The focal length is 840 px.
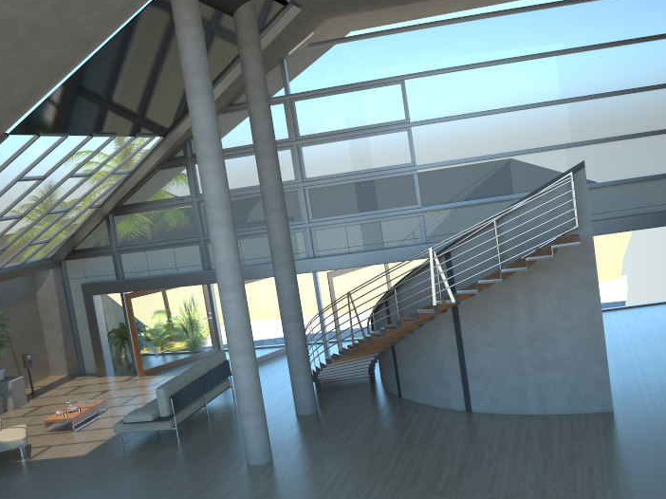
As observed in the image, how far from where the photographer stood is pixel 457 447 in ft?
37.8

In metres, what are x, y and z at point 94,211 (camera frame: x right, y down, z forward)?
(-5.27, -0.85, 18.80)

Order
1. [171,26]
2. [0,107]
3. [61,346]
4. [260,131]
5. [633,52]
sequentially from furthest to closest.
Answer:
[61,346]
[633,52]
[260,131]
[171,26]
[0,107]

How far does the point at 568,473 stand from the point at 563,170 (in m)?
8.49

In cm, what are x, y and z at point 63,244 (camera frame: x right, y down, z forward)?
(-622, -12, 1960)

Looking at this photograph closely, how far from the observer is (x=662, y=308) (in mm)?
18361

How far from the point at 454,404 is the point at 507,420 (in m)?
1.10

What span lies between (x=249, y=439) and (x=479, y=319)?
3854 mm

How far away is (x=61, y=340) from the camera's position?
69.4 ft

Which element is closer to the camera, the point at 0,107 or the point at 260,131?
the point at 0,107

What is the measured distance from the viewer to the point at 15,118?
1229cm

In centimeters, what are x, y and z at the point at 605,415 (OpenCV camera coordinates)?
(391, 237, 1191)

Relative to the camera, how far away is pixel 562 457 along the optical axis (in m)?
10.6

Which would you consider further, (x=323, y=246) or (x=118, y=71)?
(x=323, y=246)

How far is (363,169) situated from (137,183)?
5322 millimetres

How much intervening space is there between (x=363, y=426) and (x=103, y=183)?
26.1 feet

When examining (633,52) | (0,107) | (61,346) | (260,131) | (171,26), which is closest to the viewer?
(0,107)

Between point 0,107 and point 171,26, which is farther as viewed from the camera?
point 171,26

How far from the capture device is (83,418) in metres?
15.9

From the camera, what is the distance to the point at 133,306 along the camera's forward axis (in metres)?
19.5

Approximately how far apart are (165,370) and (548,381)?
414 inches

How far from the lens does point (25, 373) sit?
20.5 metres

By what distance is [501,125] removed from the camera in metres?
17.1
